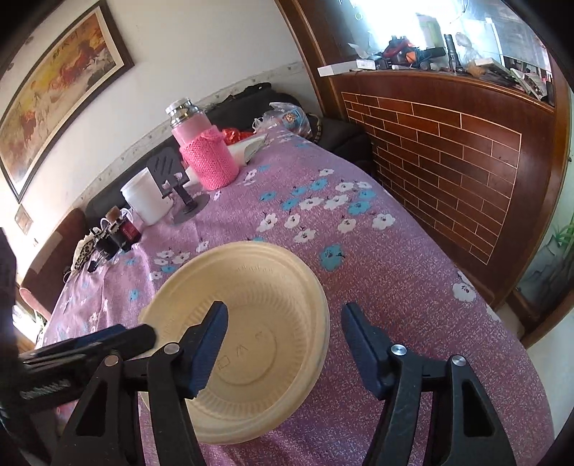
Estimate, in the real 3D scene, the distance from the spot at x=236, y=364 to the spot at x=296, y=405. (Unit: centimeters) Answer in a sentence.

That's roughly 8.3 cm.

At what distance from the camera does the spot at x=210, y=317 appear, in centimeters? Answer in a sentence.

It's roughly 10.6 cm from the lens.

Give the depth of the spot at x=352, y=144 relative to the camera. (Unit: centimeters) Tell me briefly.

94.6 cm or so.

Compare the depth of the spot at x=410, y=144 and the spot at x=270, y=358; which is closer to the camera? Answer in a sentence.

It's the spot at x=270, y=358.

Let me know the depth of the spot at x=236, y=364. (Unit: centimeters) Tell me briefly.

Approximately 15.1 cm.

Quick sanity check: the spot at x=296, y=405 more than 4 cm out from the camera? (yes/no)

yes

how far away is the spot at x=317, y=428 from the camera in this shot
(Unit: centimeters) Answer in a sentence.

Its depth is about 9.9 cm.

how far is the spot at x=210, y=317 from the spot at x=410, y=144 in real life
(Unit: centimeters) Tell me briefly.

Best guess: 88.9 cm.

